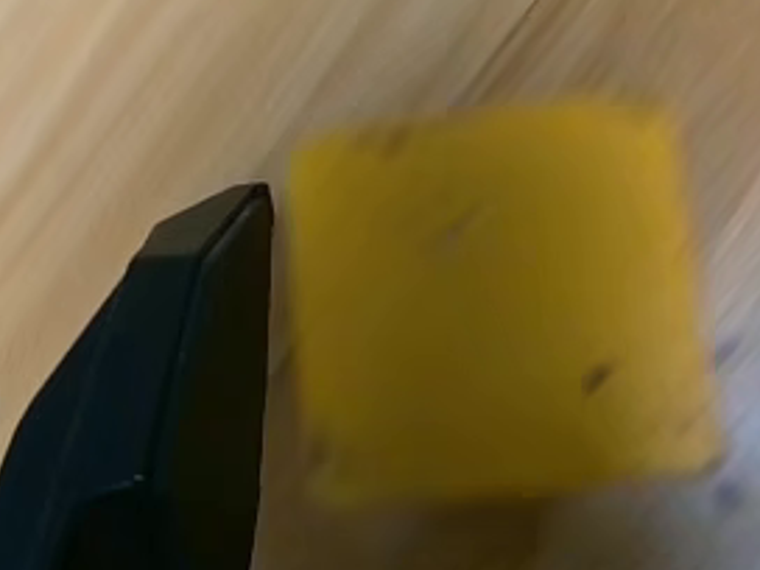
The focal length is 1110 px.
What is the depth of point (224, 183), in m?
0.16
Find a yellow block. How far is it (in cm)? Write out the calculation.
Location: (493, 264)
Opposite edges: (296, 324), (694, 285)
Apparent span = sqrt((694 - 296)^2 + (324 - 285)^2) = 400 px
True span: about 5.0 cm
Distance from the camera = focal length * true span / apparent span = 1110 * 5.0 / 400 = 13.9 cm
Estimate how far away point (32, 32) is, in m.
0.17
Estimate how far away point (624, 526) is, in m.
0.14
